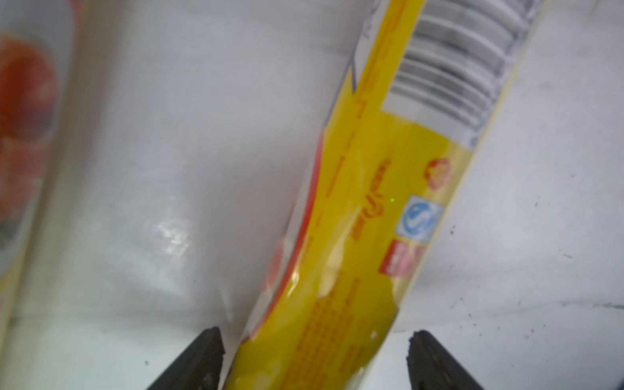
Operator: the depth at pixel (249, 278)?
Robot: 10.2 cm
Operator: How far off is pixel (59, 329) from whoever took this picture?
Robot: 9.7 cm
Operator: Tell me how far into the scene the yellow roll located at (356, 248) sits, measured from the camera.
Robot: 6.0 cm
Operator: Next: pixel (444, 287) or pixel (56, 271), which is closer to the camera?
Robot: pixel (56, 271)
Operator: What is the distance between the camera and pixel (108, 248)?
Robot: 9.2 cm
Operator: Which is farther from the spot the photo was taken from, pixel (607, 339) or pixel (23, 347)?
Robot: pixel (607, 339)
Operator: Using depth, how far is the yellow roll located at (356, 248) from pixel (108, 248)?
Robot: 8.5 cm
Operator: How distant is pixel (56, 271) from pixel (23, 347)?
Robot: 3.1 cm
